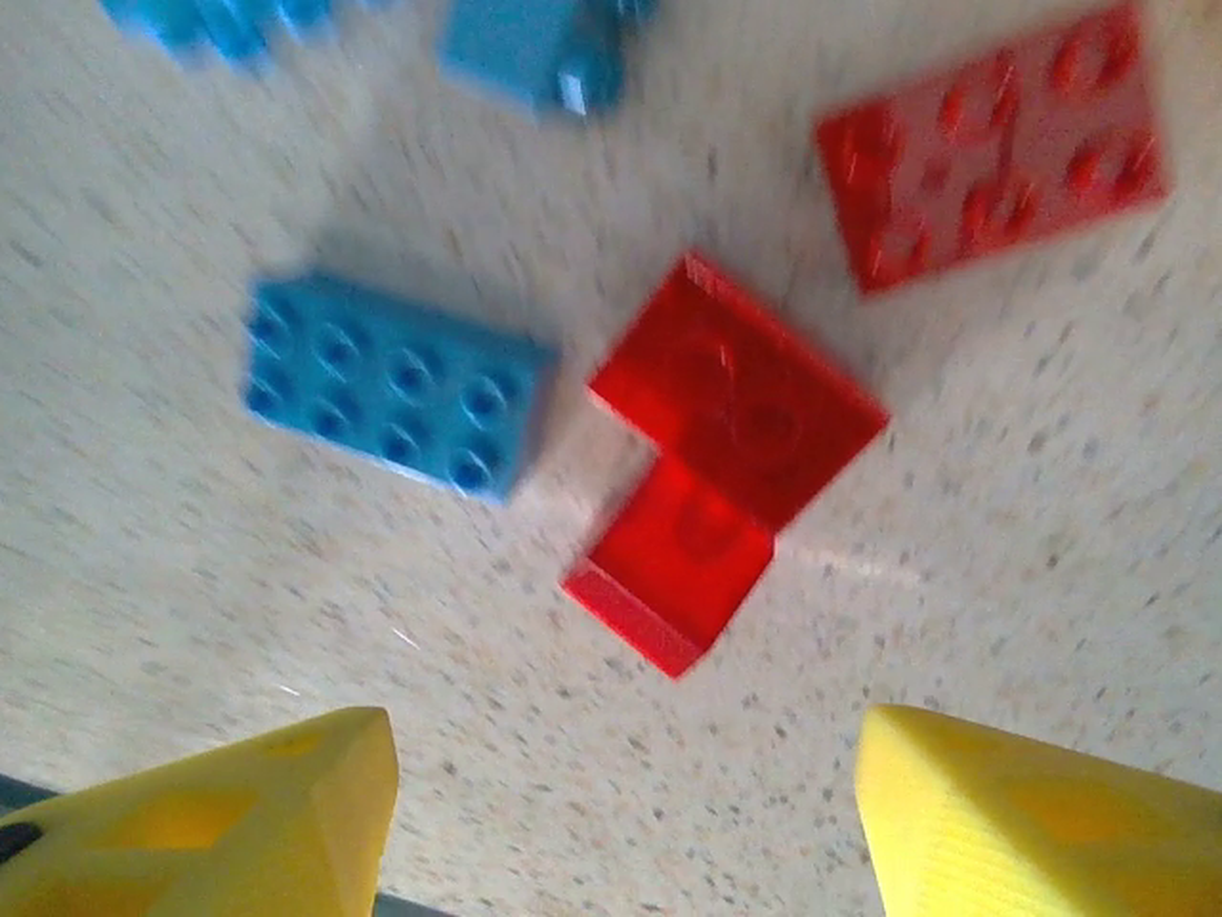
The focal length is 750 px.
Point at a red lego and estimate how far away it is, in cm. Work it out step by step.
Location: (1024, 144)
Opposite edges: (970, 62), (1027, 239)
Span in the image = sqrt((1027 - 970)**2 + (239 - 62)**2) = 186 px
Real span ~ 2.8 cm
Depth = focal length * real span / span in the image = 750 * 2.8 / 186 = 11.3 cm
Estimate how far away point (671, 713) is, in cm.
19.4
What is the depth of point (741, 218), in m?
0.147
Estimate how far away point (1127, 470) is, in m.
0.148
